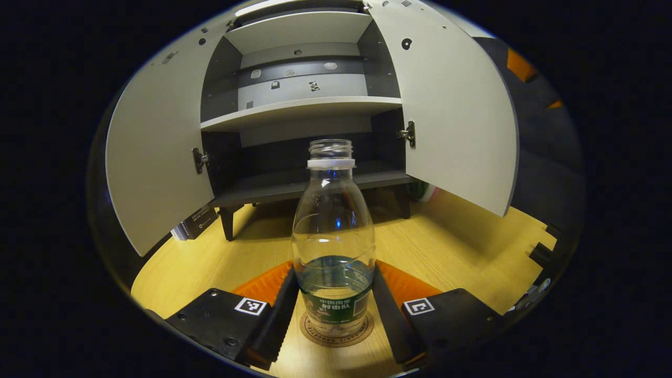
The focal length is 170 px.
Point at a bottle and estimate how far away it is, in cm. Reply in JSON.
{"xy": [332, 231], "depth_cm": 10.0}
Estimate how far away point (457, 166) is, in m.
0.205
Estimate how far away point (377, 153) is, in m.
0.531
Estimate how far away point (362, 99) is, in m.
0.280
